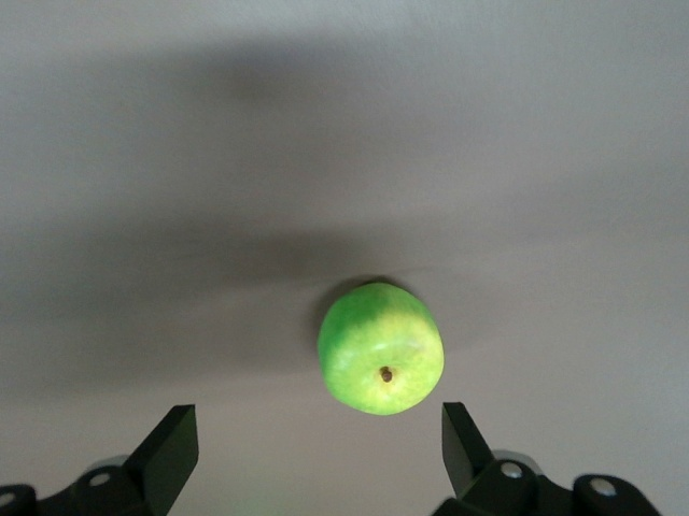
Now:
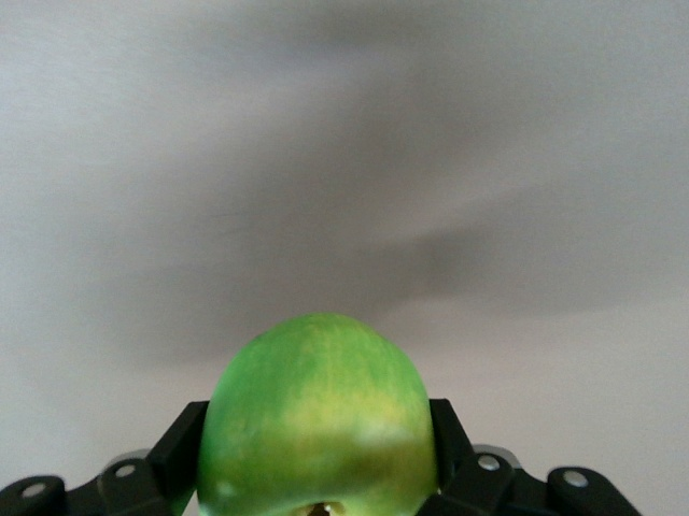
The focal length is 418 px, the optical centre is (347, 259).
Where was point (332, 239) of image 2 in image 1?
[275, 268]
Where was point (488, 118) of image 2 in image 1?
[398, 194]
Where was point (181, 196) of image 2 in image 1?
[150, 222]
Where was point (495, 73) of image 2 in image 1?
[406, 166]
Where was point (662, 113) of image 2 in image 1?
[499, 205]
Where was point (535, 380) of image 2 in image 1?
hidden
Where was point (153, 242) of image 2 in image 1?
[110, 259]
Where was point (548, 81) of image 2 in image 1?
[437, 176]
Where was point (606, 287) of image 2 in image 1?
[465, 316]
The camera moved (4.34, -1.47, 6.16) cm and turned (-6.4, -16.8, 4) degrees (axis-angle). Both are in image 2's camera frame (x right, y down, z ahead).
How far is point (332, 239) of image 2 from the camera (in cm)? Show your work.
In image 1: (275, 268)
Lens distortion: small
Without the rotation = (275, 268) rotated by (6.4, 16.8, -4) degrees = (398, 222)
Shift in x = 398 - 332 = 66 px
Pixels from centre = 398 - 347 = 51 px
Depth = (focal length · move right - pixels from centre · move ahead) / shift = (418 · 4.34 - 51 · 6.16) / 66 = (1814.12 - 314.16) / 66 = 1499.96 / 66 = 22.7 cm
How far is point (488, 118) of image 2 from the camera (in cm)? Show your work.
In image 1: (398, 194)
Lens distortion: small
Without the rotation = (398, 194) rotated by (6.4, 16.8, -4) degrees = (527, 129)
Shift in x = 527 - 488 = 39 px
Pixels from centre = 527 - 347 = 180 px
Depth = (focal length · move right - pixels from centre · move ahead) / shift = (418 · 4.34 - 180 · 6.16) / 39 = (1814.12 - 1108.8) / 39 = 705.32 / 39 = 18.1 cm
